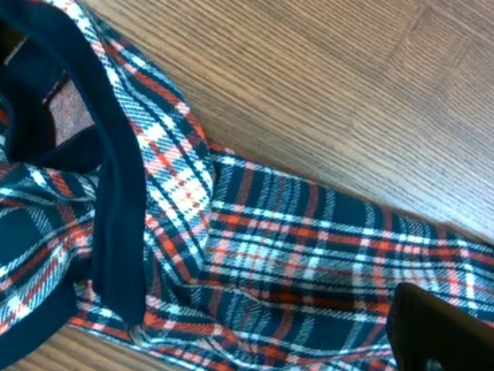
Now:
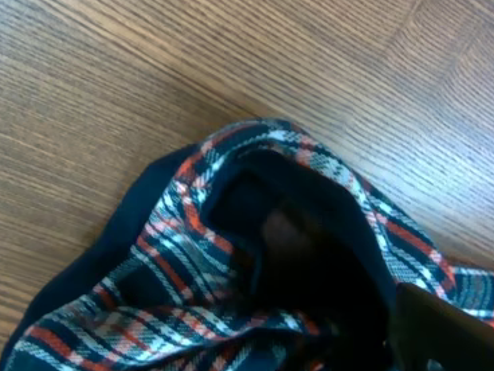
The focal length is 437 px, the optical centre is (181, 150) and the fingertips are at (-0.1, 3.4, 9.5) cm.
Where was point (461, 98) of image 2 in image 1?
[456, 107]
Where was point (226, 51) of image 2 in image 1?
[248, 63]
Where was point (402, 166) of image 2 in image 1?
[405, 167]
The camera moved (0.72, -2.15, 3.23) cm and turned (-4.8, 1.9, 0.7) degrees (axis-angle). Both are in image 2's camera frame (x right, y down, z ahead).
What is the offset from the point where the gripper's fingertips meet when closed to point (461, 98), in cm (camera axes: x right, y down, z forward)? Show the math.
In image 1: (456, 107)
Lens distortion: small
Without the rotation = (456, 107) rotated by (4.8, -1.9, -0.7) degrees = (439, 68)
Disparity in y = 68 − 98 = -30 px
Pixels from centre = 68 − 150 = -82 px
Depth = (focal length × move down − pixels from centre × move ahead) ÷ disparity = (437 × (-2.15) − (-82) × 3.23) ÷ (-30) = (-939.55 − (-264.86)) ÷ (-30) = -674.69 ÷ (-30) = 22.5 cm
Right of the camera = (x − centre x) × depth ÷ focal length = (461 − 181) × 22.5 ÷ 437 = 14.4 cm
Down from the camera = (y − centre y) × depth ÷ focal length = (98 − 150) × 22.5 ÷ 437 = -2.7 cm
From the fingertips = (right, down, depth) − fingertips = (14.4, -2.7, 22.5) − (-0.1, 3.4, 9.5) = (14.5, -6.1, 13.0) cm
Would closing now pinch that exact spot? no
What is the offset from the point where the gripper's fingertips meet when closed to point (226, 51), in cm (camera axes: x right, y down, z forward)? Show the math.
In image 1: (248, 63)
Lens distortion: small
Without the rotation = (248, 63) rotated by (4.8, -1.9, -0.7) degrees = (233, 24)
Disparity in y = 24 − 51 = -27 px
Pixels from centre = 24 − 150 = -126 px
Depth = (focal length × move down − pixels from centre × move ahead) ÷ disparity = (437 × (-2.15) − (-126) × 3.23) ÷ (-27) = (-939.55 − (-406.98)) ÷ (-27) = -532.57 ÷ (-27) = 19.7 cm
Right of the camera = (x − centre x) × depth ÷ focal length = (226 − 181) × 19.7 ÷ 437 = 2.0 cm
Down from the camera = (y − centre y) × depth ÷ focal length = (51 − 150) × 19.7 ÷ 437 = -4.5 cm
From the fingertips = (right, down, depth) − fingertips = (2.0, -4.5, 19.7) − (-0.1, 3.4, 9.5) = (2.1, -7.9, 10.2) cm
Would closing now pinch that exact spot? no
